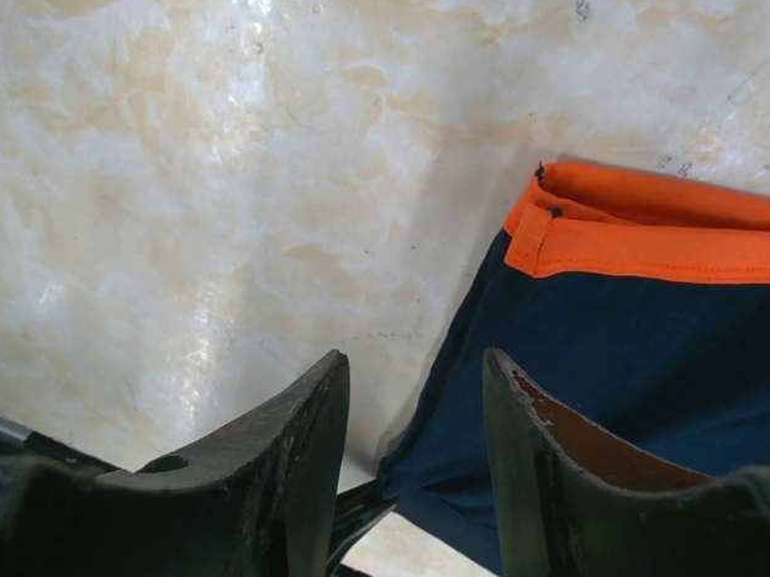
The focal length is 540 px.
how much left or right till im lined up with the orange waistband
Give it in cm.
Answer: 5.9 right
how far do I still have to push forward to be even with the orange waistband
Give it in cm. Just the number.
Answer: 4.5
